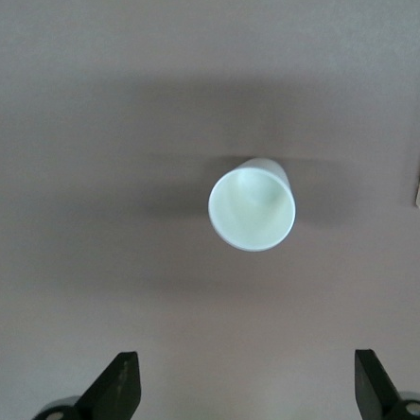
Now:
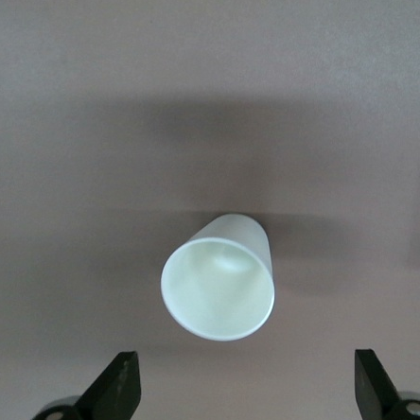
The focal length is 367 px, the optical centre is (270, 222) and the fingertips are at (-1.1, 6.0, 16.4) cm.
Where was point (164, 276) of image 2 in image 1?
[211, 198]
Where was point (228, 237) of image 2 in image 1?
[262, 168]
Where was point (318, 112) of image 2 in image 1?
[330, 75]
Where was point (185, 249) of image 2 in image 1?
[229, 176]
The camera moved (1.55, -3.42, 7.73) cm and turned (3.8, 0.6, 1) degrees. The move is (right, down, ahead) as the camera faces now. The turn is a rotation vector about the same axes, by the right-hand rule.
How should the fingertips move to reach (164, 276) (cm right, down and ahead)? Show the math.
In image 1: (211, 198)
Lens distortion: small
With the camera's turn undone = (211, 198) rotated by (-3.8, -0.6, -1) degrees = (207, 223)
Shift in y = 223 − 276 = -53 px
Pixels from centre = 223 − 222 = 1 px
Depth = (focal length × move down − pixels from centre × move ahead) ÷ shift = (367 × (-3.42) − 1 × 7.73) ÷ (-53) = (-1255.14 − 7.73) ÷ (-53) = -1262.87 ÷ (-53) = 23.8 cm
Right of the camera = (x − centre x) × depth ÷ focal length = (164 − 270) × 23.8 ÷ 367 = -6.9 cm
Down from the camera = (y − centre y) × depth ÷ focal length = (276 − 222) × 23.8 ÷ 367 = 3.5 cm
Offset = (right, down, depth) − fingertips = (-6.9, 3.5, 23.8) − (-1.1, 6.0, 16.4) = (-5.8, -2.5, 7.4) cm
Between the fingers? no
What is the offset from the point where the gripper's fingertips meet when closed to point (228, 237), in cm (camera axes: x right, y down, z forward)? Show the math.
In image 1: (262, 168)
Lens distortion: small
With the camera's turn undone = (262, 168) rotated by (-3.8, -0.6, -1) degrees = (258, 193)
Shift in y = 193 − 237 = -44 px
Pixels from centre = 193 − 222 = -29 px
Depth = (focal length × move down − pixels from centre × move ahead) ÷ shift = (367 × (-3.42) − (-29) × 7.73) ÷ (-44) = (-1255.14 − (-224.17)) ÷ (-44) = -1030.97 ÷ (-44) = 23.4 cm
Right of the camera = (x − centre x) × depth ÷ focal length = (228 − 270) × 23.4 ÷ 367 = -2.7 cm
Down from the camera = (y − centre y) × depth ÷ focal length = (237 − 222) × 23.4 ÷ 367 = 1.0 cm
Offset = (right, down, depth) − fingertips = (-2.7, 1.0, 23.4) − (-1.1, 6.0, 16.4) = (-1.6, -5.0, 7.0) cm
Between the fingers? no
